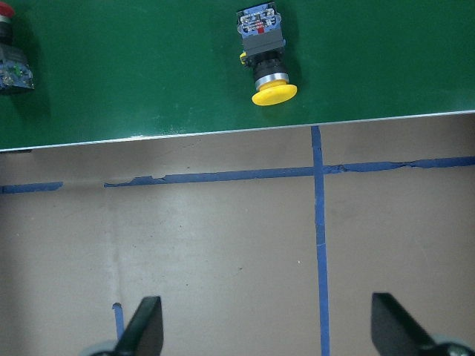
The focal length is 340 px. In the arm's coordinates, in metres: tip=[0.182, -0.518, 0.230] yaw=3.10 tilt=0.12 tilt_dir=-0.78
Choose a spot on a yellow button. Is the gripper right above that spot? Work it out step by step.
Yellow button: pixel (271, 94)
Going straight down, the gripper lands at: (269, 224)
Gap right in the image ≈ 0.005 m
Gap up in the image ≈ 0.124 m
Image right, in the arm's axes = (cos(yaw), sin(yaw)) = (cos(3.10), sin(3.10)) = (-0.999, 0.042)
Image up, in the arm's axes = (-sin(yaw), cos(yaw)) = (-0.042, -0.999)
Move = gap right · image right + gap up · image up = 0.005 · (-0.999, 0.042) + 0.124 · (-0.042, -0.999) = (-0.010, -0.124) m
Goal = tip + move = (0.182, -0.518) + (-0.010, -0.124) = (0.172, -0.642) m
Distance to move = √((-0.010)² + (-0.124)²) = 0.124 m
Lined up (within 0.02 m)? 0.124 ≥ 0.02, so no
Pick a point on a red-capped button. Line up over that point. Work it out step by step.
Red-capped button: pixel (7, 11)
Going straight down, the gripper lands at: (269, 224)
Gap right in the image ≈ -0.232 m
Gap up in the image ≈ 0.211 m
Image right, in the arm's axes = (cos(yaw), sin(yaw)) = (cos(3.10), sin(3.10)) = (-0.999, 0.042)
Image up, in the arm's axes = (-sin(yaw), cos(yaw)) = (-0.042, -0.999)
Move = gap right · image right + gap up · image up = -0.232 · (-0.999, 0.042) + 0.211 · (-0.042, -0.999) = (0.223, -0.221) m
Goal = tip + move = (0.182, -0.518) + (0.223, -0.221) = (0.405, -0.739) m
Distance to move = √(0.223² + (-0.221)²) = 0.314 m
Lined up before moving (within 0.02 m)? 0.314 ≥ 0.02, so no
